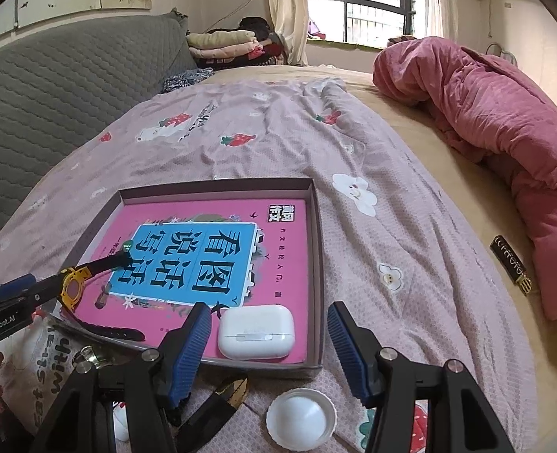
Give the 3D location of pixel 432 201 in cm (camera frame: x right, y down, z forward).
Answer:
(24.0, -4.3, 32.0)

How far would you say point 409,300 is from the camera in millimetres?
207

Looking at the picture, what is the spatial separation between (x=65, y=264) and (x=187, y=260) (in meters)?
0.173

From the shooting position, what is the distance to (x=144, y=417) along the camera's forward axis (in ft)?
0.135

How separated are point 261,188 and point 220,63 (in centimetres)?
171.3

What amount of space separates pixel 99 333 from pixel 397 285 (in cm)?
28.9

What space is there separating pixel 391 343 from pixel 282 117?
51.7 centimetres

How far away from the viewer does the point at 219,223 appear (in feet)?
0.940

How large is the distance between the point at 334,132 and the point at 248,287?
0.398 m

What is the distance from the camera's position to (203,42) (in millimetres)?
1350

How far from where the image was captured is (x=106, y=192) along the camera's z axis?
36.8 cm

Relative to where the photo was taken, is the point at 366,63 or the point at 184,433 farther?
the point at 366,63

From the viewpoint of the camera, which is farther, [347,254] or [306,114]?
[306,114]

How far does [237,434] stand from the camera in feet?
0.422

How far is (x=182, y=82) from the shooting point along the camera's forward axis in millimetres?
1121

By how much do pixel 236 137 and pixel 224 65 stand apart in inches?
58.33

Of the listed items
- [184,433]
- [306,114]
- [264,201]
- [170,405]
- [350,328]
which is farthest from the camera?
[306,114]

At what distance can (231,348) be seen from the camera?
0.156 metres

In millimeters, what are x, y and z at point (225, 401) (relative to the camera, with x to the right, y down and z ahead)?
(-38, 125, 138)

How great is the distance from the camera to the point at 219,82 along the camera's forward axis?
109.2 cm

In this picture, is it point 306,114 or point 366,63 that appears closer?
point 306,114

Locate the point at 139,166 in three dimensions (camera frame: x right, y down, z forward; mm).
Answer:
(-283, -129, 426)

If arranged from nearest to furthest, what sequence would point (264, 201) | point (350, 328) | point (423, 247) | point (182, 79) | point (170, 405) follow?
point (170, 405) < point (350, 328) < point (423, 247) < point (264, 201) < point (182, 79)
